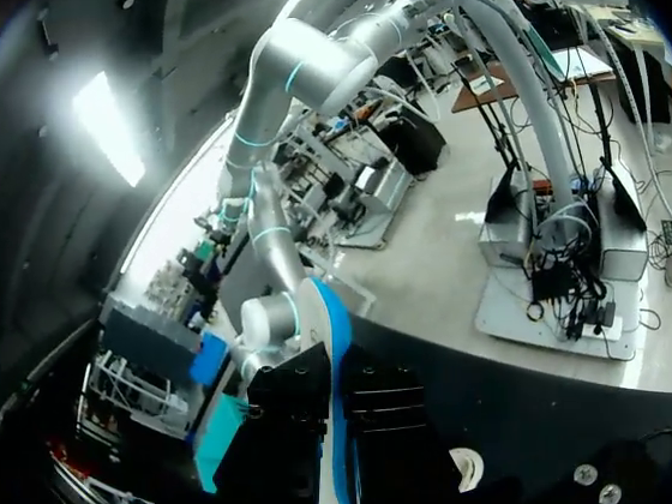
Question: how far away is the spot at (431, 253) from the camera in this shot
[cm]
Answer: 156.1 cm.

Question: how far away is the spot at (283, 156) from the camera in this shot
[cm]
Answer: 340.5 cm.

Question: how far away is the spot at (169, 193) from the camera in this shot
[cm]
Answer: 420.9 cm.

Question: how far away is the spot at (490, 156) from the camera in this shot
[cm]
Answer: 157.9 cm.

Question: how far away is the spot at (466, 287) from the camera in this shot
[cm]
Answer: 122.6 cm.

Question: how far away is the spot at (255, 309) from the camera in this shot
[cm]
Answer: 45.9 cm.

